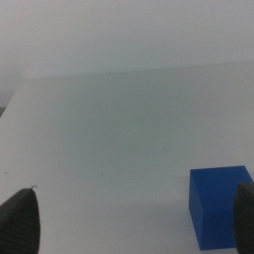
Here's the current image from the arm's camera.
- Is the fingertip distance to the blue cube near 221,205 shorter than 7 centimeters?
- nope
